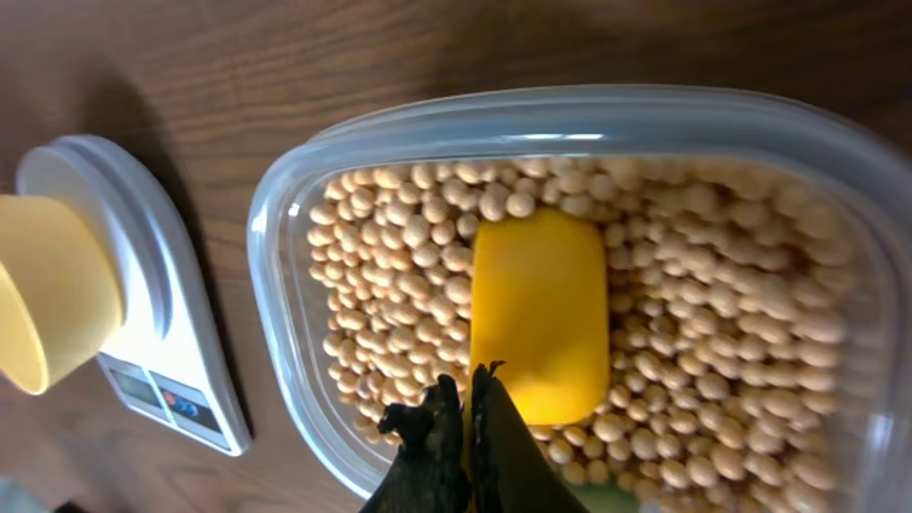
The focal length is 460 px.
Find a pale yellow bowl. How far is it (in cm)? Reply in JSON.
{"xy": [61, 305], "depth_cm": 23.9}
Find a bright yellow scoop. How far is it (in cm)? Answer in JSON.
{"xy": [539, 282], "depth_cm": 11.2}
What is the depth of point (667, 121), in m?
0.08
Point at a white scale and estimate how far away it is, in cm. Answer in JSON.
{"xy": [160, 358], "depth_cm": 31.0}
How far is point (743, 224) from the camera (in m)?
0.10
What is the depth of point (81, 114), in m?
0.30
